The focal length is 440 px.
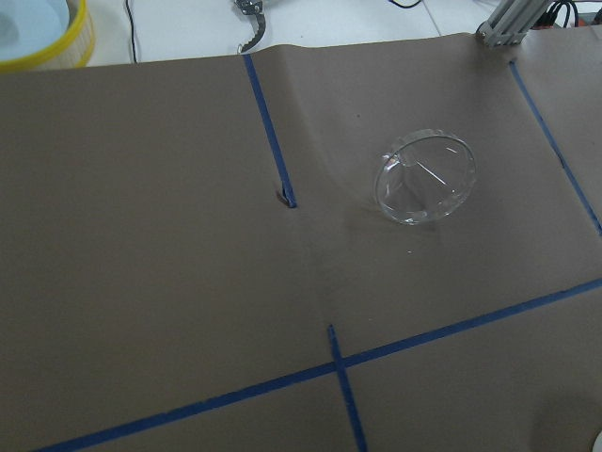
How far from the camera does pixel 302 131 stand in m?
0.536

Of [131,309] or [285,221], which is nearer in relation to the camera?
[131,309]

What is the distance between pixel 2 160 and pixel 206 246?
22.5cm

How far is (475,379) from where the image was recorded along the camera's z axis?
464mm

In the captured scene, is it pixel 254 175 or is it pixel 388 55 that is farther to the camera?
pixel 388 55

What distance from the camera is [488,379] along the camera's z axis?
1.534ft

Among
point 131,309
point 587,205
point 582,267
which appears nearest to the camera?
point 131,309

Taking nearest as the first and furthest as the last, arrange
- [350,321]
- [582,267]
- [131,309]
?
[131,309], [350,321], [582,267]

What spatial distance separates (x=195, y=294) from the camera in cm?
43.6

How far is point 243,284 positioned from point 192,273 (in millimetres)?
53

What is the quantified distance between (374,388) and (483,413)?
12.1cm

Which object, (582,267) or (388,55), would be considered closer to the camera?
(582,267)

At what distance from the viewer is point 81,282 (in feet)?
1.371

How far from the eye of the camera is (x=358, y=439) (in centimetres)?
41.7

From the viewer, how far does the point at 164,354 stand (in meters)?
0.410

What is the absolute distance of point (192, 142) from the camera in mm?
498

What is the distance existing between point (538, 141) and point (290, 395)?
486 millimetres

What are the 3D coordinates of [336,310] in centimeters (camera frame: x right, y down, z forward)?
(3.7, 8.7, 46.0)

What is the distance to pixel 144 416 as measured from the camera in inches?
15.26

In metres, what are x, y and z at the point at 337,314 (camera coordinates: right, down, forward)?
(0.038, 0.091, 0.459)

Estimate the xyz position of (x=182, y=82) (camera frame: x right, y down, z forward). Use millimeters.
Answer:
(-143, -174, 524)

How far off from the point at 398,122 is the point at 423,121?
0.124 ft

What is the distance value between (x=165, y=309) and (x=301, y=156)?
0.232 m
